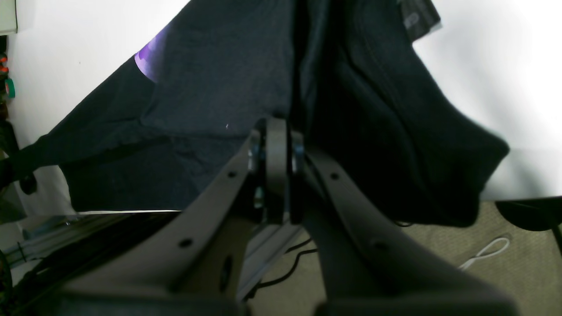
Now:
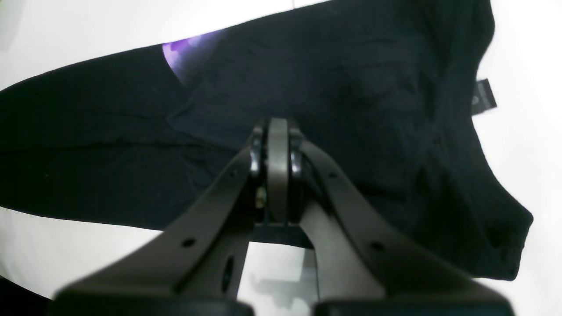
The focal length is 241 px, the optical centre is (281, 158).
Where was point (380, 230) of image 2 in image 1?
on the gripper
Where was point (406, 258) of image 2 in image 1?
on the gripper
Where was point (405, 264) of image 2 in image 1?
on the gripper
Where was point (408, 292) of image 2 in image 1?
on the gripper
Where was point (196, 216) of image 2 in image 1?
on the gripper
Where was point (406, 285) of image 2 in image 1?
on the gripper
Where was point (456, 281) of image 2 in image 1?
on the gripper
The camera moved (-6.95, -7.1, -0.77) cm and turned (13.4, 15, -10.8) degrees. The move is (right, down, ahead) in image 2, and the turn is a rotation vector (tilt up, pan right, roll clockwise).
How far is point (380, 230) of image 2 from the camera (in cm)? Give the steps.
Match in image 1: it moves with the camera, so can't triangulate
Estimated depth ≈ 6.2 cm
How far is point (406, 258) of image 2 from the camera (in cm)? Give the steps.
Match in image 1: it moves with the camera, so can't triangulate
Estimated depth ≈ 5.3 cm
